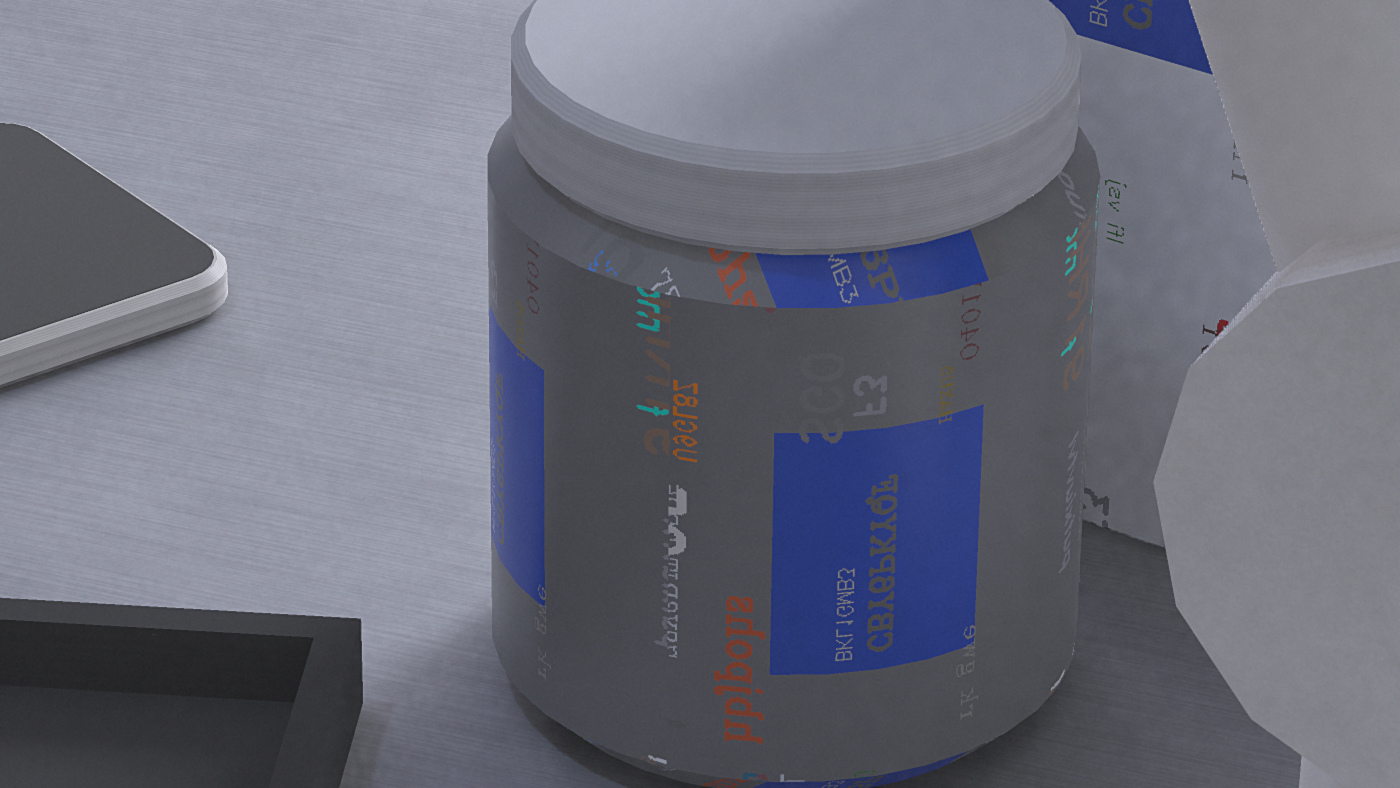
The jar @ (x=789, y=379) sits 69.6 cm from the camera.
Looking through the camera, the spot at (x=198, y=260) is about 85.6 cm away.
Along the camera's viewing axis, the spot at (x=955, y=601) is 72.0 cm out.
